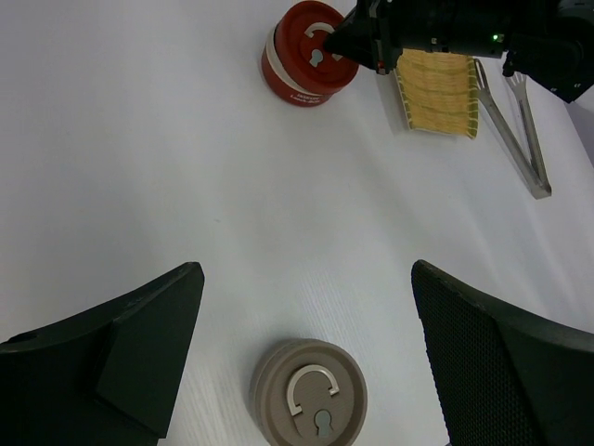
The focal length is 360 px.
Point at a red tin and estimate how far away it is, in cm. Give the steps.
Pixel: (302, 70)
Edges: (277, 95), (342, 18)
Apparent size = sqrt((342 - 277)**2 + (95 - 18)**2) = 101 px
Real size ~ 12.8 cm
Depth = focal length * real size / apparent size = 360 * 12.8 / 101 = 45.6 cm
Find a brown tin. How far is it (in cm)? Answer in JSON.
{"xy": [309, 401], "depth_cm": 35.7}
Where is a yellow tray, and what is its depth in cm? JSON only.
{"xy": [438, 93], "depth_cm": 59.9}
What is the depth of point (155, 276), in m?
0.39
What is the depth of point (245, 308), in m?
0.42
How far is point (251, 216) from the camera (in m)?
0.45
